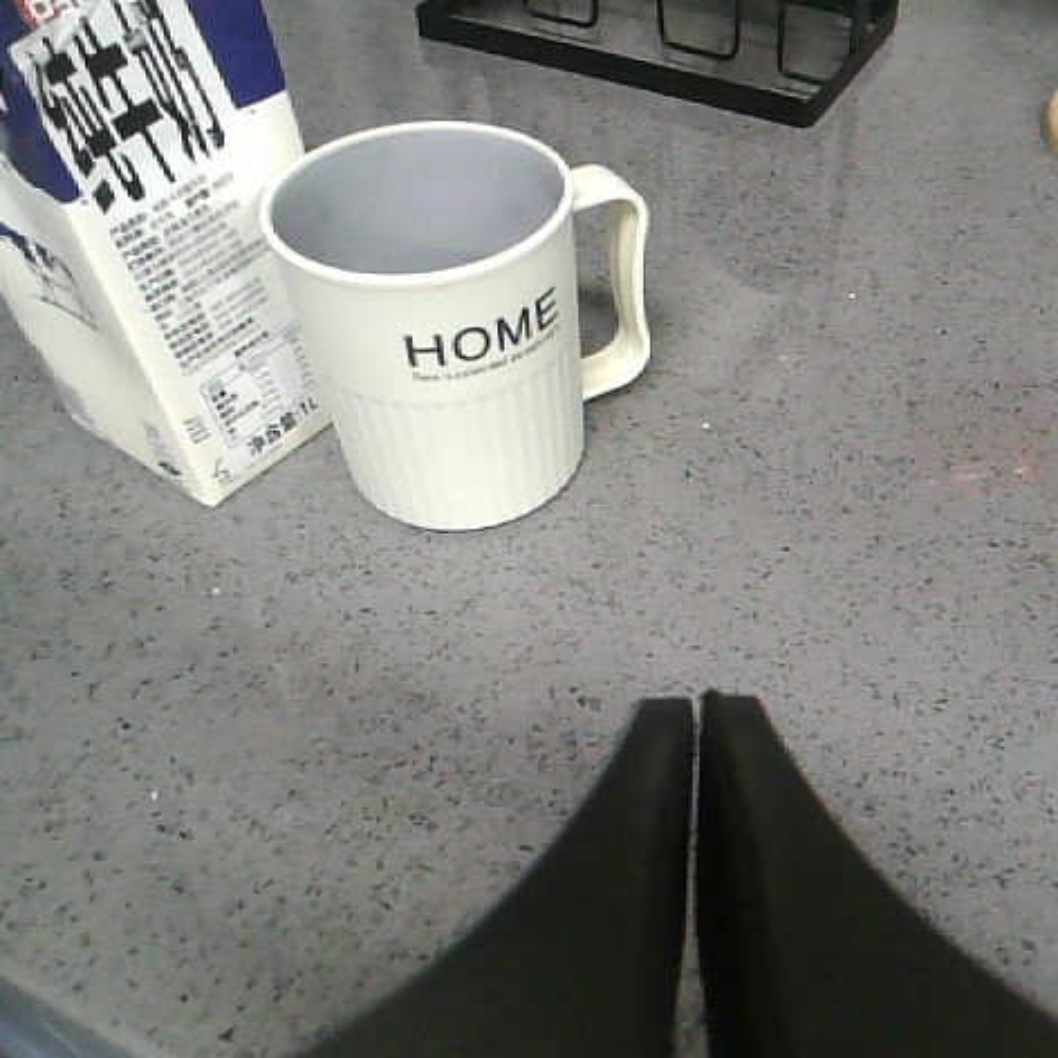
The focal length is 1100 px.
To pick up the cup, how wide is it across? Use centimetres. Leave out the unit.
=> 11.0
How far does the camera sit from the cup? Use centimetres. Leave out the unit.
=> 34.7
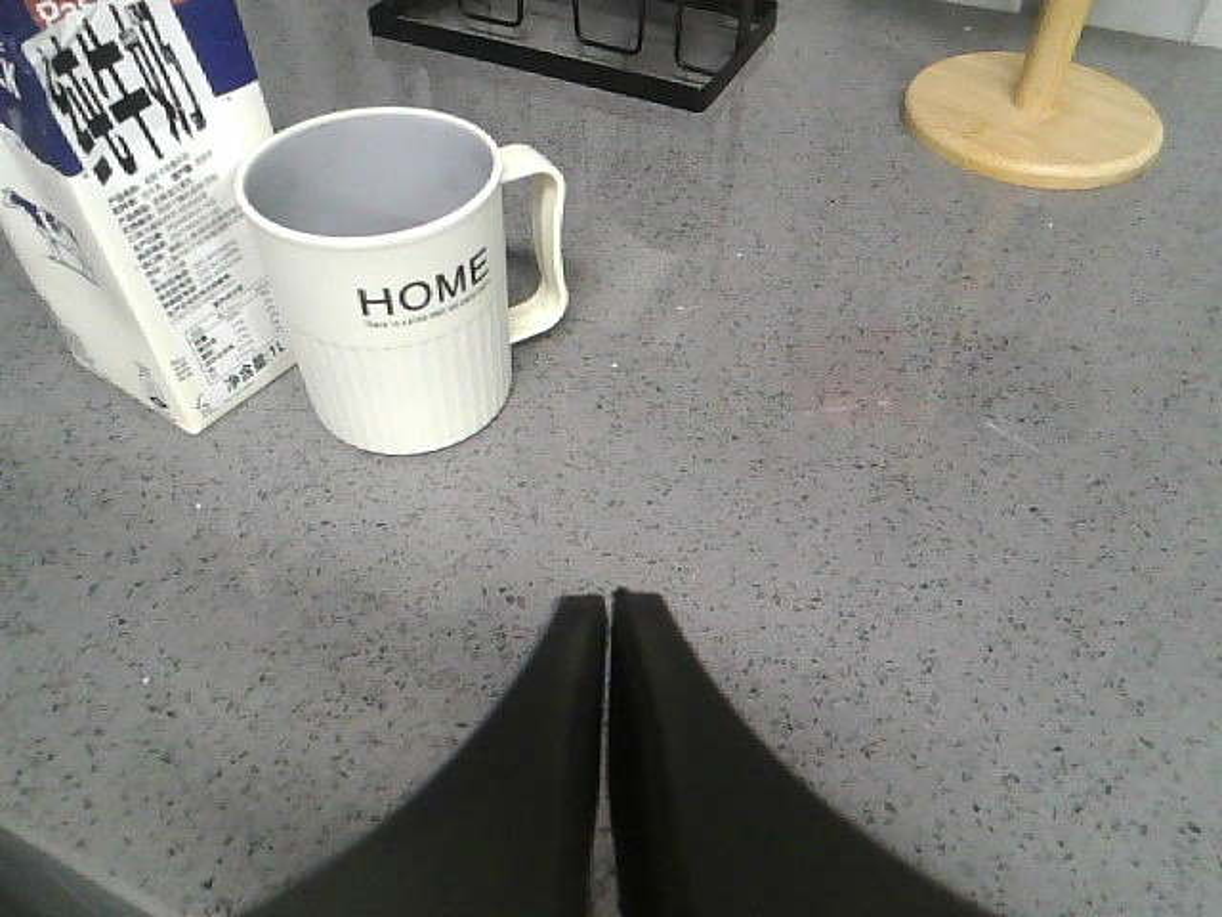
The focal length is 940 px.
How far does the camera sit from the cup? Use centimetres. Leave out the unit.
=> 34.8
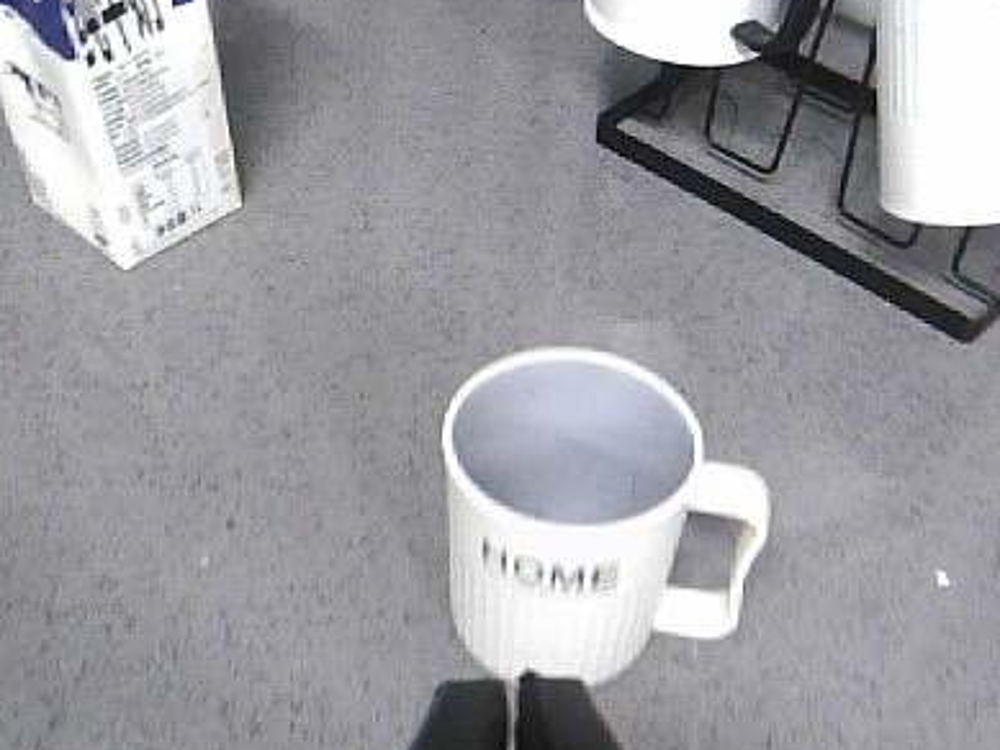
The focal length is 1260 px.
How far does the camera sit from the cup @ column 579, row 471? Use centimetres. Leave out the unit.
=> 43.1
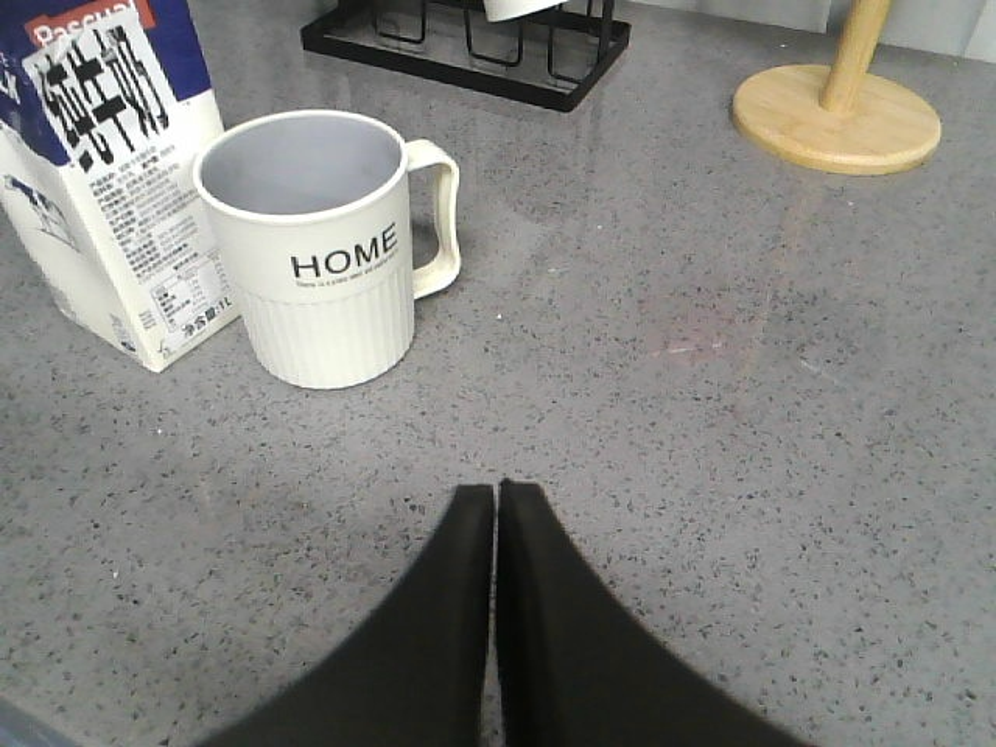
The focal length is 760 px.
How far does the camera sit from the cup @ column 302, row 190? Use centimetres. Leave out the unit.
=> 35.2
